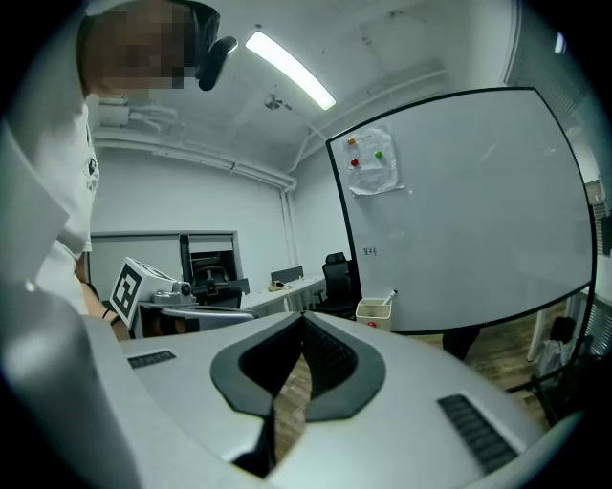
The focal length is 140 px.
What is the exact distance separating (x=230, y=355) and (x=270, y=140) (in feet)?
11.20

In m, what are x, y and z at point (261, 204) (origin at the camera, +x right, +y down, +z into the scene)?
(-0.896, -0.758, 2.802)

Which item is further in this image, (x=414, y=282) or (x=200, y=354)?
(x=414, y=282)

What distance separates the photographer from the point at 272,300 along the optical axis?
1770 millimetres

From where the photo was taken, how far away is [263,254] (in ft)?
8.66

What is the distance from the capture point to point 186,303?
161 millimetres

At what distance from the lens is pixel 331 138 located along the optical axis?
603 millimetres

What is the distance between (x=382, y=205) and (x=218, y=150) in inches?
95.89

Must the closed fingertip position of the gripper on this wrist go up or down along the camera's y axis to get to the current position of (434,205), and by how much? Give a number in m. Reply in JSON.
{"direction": "up", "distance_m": 0.177}

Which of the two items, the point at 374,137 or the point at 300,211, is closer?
the point at 374,137

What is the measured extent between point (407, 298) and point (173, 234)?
100.47 inches

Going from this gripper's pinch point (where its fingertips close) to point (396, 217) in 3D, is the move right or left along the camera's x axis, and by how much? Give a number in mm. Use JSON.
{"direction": "right", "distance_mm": 334}

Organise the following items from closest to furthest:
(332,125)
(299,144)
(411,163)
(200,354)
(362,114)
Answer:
1. (200,354)
2. (411,163)
3. (362,114)
4. (332,125)
5. (299,144)

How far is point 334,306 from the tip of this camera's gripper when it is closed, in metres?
1.99

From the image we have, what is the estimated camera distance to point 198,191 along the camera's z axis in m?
1.91

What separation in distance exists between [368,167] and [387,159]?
0.08m

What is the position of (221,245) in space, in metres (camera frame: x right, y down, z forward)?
(-1.411, 0.061, 2.214)

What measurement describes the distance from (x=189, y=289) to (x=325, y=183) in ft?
9.79

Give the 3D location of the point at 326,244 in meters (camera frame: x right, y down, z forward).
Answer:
(0.413, 0.035, 2.856)

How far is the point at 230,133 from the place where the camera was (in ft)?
6.91

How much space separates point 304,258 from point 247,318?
120.90 inches

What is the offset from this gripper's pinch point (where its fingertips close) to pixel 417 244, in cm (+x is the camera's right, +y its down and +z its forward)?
(39.4, -4.7, 32.3)

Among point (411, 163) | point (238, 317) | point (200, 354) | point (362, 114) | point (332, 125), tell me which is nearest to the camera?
point (200, 354)

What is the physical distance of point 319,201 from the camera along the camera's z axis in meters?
2.91

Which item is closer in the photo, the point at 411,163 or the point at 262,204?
the point at 411,163

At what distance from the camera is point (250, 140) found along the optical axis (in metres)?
2.45

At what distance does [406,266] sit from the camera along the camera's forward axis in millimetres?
451
